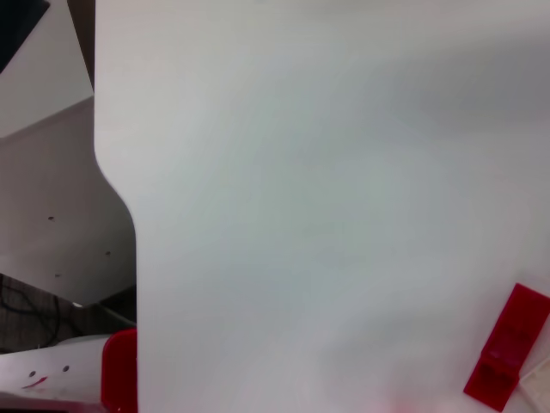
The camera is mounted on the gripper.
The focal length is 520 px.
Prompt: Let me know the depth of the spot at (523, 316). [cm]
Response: I'd estimate 20.6cm.

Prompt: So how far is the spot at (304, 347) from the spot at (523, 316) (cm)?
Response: Roughly 8.9cm.

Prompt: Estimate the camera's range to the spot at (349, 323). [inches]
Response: 9.0in.

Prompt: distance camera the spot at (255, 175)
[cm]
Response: 26.6cm or so.

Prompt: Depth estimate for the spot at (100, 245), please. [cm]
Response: Its depth is about 82.7cm.

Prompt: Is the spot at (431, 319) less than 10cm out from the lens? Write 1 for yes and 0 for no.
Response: 0

